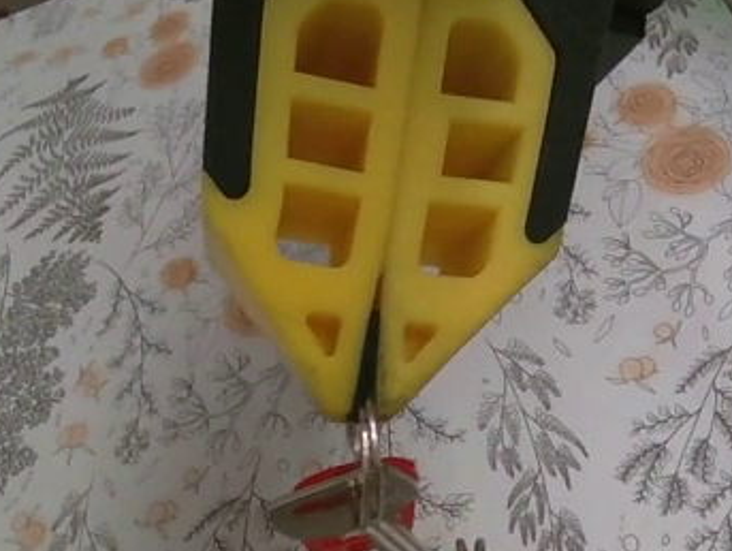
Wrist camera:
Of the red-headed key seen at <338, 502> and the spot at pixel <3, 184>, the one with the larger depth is the spot at pixel <3, 184>.
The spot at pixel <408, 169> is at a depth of 4.5 inches.
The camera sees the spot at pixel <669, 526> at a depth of 10.5 inches.
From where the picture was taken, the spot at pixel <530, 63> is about 4.5 inches away.
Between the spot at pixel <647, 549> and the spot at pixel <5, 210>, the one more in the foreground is the spot at pixel <647, 549>.
